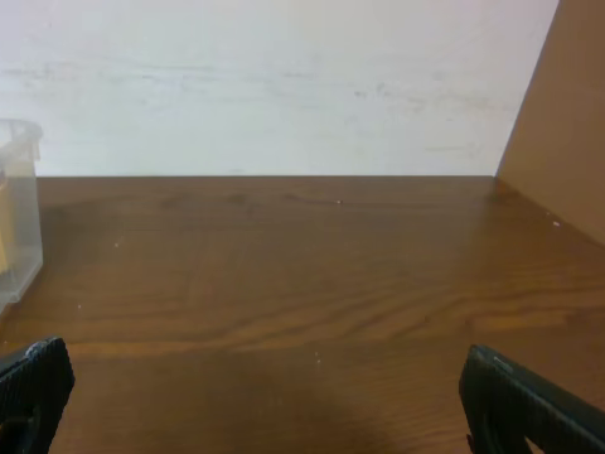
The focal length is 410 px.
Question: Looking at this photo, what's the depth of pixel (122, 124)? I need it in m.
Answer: 0.534 meters

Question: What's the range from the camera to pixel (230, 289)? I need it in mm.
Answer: 390 millimeters

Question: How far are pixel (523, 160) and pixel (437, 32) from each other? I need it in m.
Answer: 0.249 meters

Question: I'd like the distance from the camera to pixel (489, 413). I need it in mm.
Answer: 87 millimeters

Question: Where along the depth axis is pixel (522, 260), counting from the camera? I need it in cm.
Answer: 50.4 centimeters

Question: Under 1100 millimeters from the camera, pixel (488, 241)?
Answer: yes

